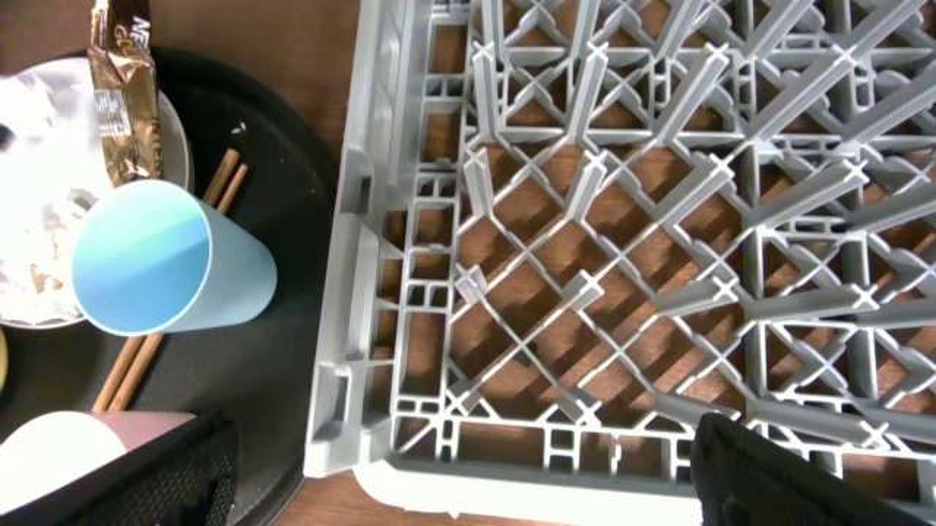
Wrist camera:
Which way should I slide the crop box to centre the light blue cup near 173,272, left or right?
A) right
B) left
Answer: B
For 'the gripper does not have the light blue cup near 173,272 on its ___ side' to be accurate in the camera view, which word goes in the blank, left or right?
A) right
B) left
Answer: A
